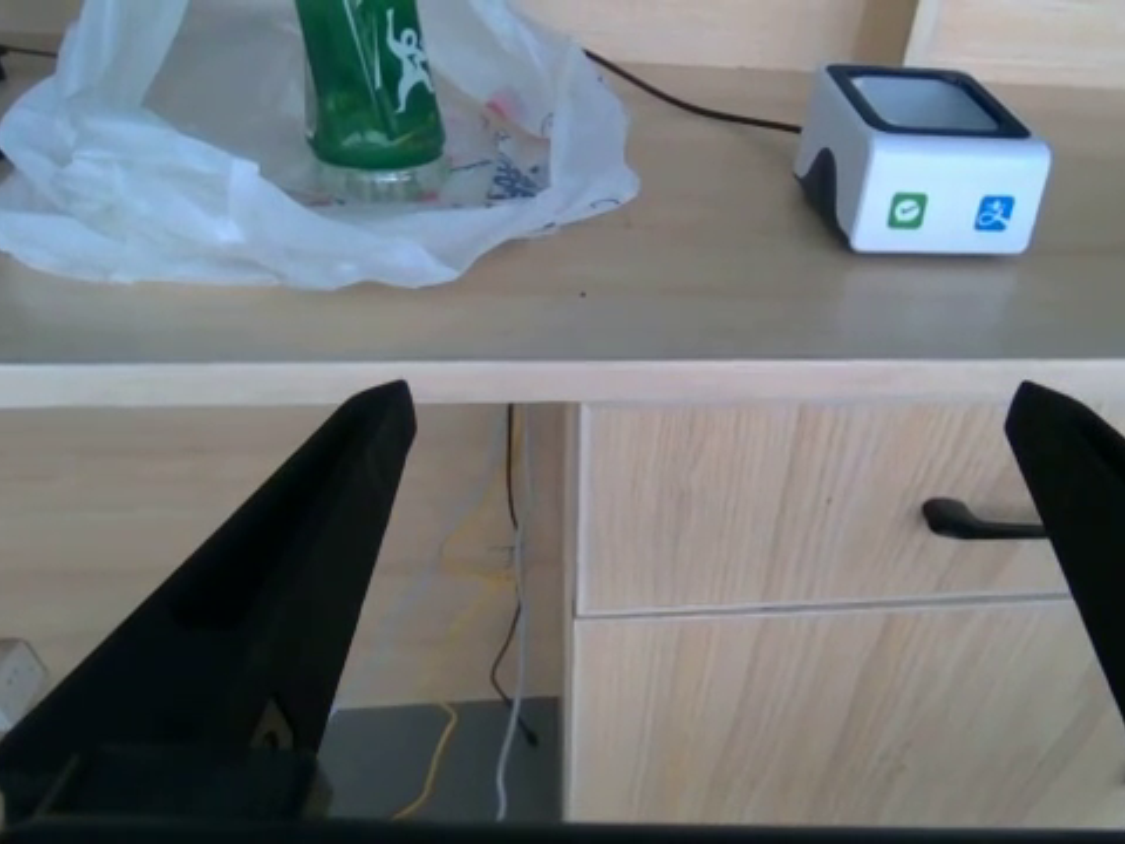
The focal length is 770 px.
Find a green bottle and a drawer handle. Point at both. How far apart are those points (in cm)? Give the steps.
Green bottle: at (376, 137), depth ≈ 37.8 cm
Drawer handle: at (950, 516), depth ≈ 36.7 cm
Difference across the image ≈ 33.5 cm
Depth difference = 37.8 - 36.7 = 1.1 cm
Distance = sqrt(difference across the image^2 + depth difference^2) = sqrt(33.5^2 + 1.1^2) = 33.5 cm
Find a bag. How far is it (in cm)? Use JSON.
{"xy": [162, 188], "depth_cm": 26.1}
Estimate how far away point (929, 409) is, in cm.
33.4
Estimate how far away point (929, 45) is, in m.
0.695
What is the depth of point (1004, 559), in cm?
40.8
